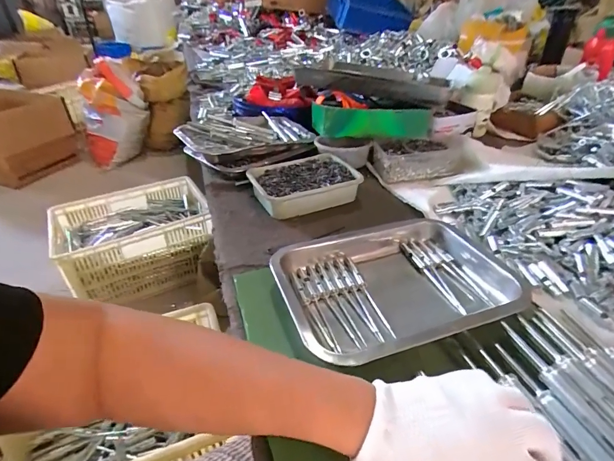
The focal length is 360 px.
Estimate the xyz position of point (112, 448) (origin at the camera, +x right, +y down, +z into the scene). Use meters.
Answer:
(-0.405, 0.454, 0.758)

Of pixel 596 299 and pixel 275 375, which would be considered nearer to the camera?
pixel 275 375

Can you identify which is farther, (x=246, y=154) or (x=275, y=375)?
(x=246, y=154)

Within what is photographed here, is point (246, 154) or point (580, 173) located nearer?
point (580, 173)

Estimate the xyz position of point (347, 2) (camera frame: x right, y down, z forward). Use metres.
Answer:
(0.190, -1.065, 1.699)

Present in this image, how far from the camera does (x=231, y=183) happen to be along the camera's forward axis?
0.658m

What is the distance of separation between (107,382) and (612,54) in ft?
4.363

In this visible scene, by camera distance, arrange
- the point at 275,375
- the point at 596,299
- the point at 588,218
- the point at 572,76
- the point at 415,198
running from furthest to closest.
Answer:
the point at 572,76, the point at 415,198, the point at 588,218, the point at 596,299, the point at 275,375

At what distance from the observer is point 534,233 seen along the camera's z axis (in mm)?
493

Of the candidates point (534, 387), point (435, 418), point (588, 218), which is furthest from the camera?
point (588, 218)

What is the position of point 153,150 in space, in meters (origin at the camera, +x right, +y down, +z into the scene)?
(-0.792, -0.411, 1.871)

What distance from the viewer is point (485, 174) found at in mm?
595

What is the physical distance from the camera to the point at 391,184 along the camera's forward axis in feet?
2.249

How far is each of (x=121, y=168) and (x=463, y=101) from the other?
69.48 inches

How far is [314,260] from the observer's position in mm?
477

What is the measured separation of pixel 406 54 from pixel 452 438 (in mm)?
970

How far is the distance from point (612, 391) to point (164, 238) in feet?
3.500

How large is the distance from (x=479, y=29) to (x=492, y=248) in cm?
88.3

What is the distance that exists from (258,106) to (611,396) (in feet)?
2.657

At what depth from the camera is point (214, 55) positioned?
4.545ft

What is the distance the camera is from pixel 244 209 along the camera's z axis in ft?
2.000

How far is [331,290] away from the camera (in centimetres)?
43.2

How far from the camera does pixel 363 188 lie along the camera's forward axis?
65.1 cm
